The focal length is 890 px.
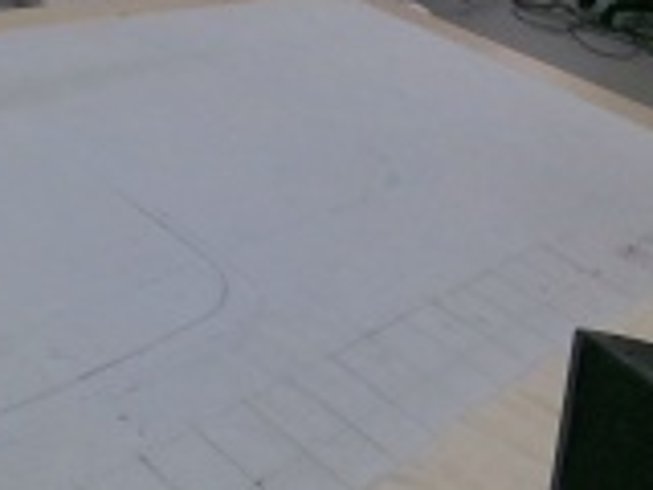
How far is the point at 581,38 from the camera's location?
10.703 feet

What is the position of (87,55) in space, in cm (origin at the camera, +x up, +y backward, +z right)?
(9.5, -43.8, -11.9)

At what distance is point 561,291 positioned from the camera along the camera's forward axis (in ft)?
1.163

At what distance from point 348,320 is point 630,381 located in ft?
0.672

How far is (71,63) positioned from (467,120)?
8.01 inches

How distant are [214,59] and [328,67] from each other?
0.216 ft

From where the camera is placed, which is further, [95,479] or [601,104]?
[601,104]

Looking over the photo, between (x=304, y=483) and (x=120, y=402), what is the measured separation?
54mm

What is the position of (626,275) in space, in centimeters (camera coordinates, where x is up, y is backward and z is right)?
(-1.3, -38.0, 11.6)

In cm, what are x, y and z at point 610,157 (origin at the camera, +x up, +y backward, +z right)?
(4.2, -48.8, 13.9)

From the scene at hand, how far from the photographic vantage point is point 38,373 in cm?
23.4

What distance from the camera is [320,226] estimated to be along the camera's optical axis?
0.349 meters

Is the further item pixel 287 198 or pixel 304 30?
pixel 304 30

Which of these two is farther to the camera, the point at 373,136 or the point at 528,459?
the point at 373,136

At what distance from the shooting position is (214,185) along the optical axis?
0.355 meters

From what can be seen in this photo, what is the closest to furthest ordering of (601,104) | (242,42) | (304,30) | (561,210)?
(561,210) → (242,42) → (304,30) → (601,104)

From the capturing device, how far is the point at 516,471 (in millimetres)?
222

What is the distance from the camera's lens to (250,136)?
0.404m

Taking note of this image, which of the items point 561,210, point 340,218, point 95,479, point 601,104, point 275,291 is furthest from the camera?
point 601,104

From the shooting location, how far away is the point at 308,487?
228 millimetres

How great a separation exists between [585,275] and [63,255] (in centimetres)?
20.4

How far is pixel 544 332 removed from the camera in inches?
12.85

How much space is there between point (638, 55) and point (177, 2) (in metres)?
2.964
